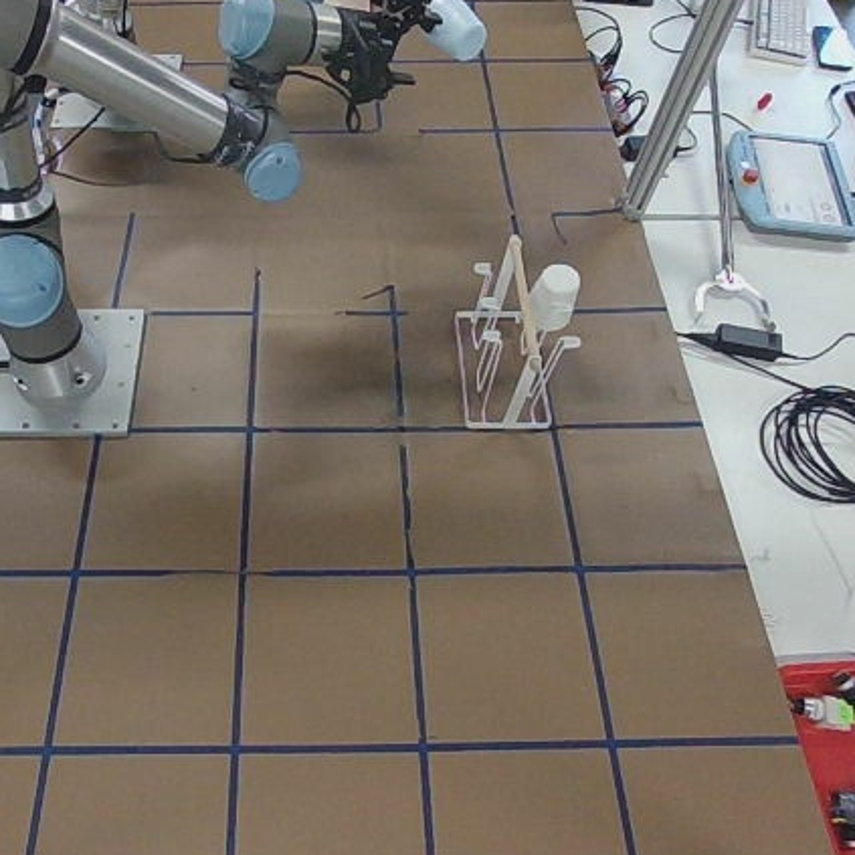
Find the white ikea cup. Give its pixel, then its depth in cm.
(554, 296), 112.0 cm
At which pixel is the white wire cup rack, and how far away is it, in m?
(506, 364), 1.237 m
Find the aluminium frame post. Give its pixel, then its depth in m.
(710, 35), 1.102 m
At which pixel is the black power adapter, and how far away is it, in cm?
(740, 340), 132.8 cm
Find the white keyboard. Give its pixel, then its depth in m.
(785, 35), 1.766 m
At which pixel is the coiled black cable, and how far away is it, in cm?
(831, 443), 124.3 cm
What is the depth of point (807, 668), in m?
1.031
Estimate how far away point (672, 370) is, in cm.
123.2
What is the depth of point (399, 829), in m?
0.896
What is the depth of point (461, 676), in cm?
98.8
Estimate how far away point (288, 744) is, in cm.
94.9
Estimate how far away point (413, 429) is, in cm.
118.1
